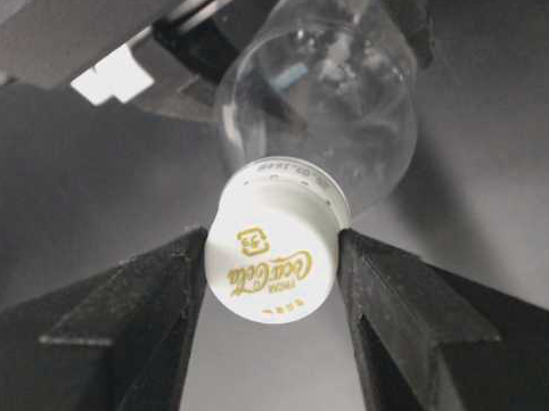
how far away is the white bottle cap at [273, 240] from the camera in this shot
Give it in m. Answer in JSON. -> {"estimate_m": 0.159}
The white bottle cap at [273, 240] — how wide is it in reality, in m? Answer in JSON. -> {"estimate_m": 0.028}
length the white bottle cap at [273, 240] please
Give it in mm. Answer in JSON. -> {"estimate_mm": 40}
